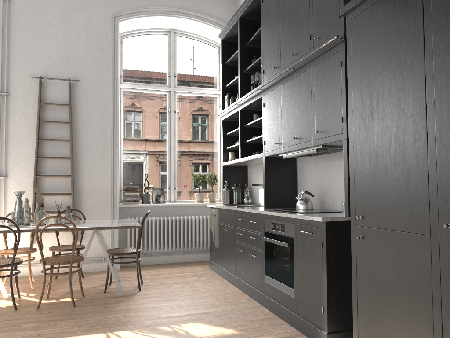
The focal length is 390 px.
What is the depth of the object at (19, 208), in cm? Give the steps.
Opposite edges: (19, 191), (18, 225)
Real size ≈ 39.6 cm
Apparent size = √((19 − 18)² + (225 − 191)²) = 34 px
Distance = focal length × real size / apparent size = 390 × 39.6 / 34 = 454.2 cm
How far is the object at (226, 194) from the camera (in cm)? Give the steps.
Opposite edges: (226, 181), (226, 204)
Real size ≈ 35.3 cm
Apparent size = 204 − 181 = 23 px
Distance = focal length × real size / apparent size = 390 × 35.3 / 23 = 598.6 cm
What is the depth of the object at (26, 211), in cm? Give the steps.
Opposite edges: (27, 198), (26, 225)
Real size ≈ 30.8 cm
Apparent size = √((27 − 26)² + (225 − 198)²) = 27 px
Distance = focal length × real size / apparent size = 390 × 30.8 / 27 = 444.9 cm
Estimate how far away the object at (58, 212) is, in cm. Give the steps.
Opposite edges: (55, 199), (55, 223)
Real size ≈ 27.8 cm
Apparent size = 223 − 199 = 24 px
Distance = focal length × real size / apparent size = 390 × 27.8 / 24 = 451.8 cm
